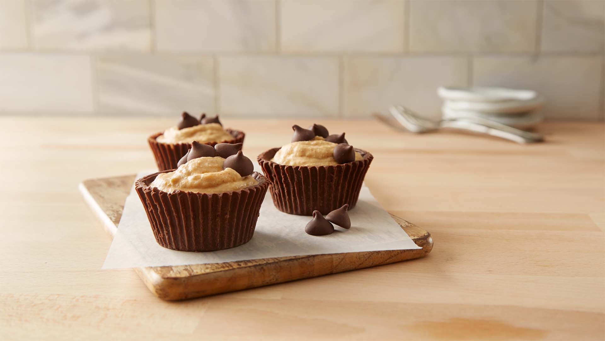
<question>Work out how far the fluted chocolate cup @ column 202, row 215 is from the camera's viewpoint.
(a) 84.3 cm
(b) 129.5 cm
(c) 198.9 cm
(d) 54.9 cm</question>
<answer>d</answer>
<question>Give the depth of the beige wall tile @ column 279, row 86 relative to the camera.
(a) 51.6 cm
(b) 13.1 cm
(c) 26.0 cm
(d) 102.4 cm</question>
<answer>d</answer>
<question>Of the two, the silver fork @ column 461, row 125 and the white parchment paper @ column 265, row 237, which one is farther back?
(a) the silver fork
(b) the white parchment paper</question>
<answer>a</answer>
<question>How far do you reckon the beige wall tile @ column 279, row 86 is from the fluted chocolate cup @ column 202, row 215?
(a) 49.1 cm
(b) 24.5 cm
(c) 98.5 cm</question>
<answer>a</answer>
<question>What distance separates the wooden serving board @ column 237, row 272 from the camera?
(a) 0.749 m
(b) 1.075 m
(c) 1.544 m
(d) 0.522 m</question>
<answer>d</answer>
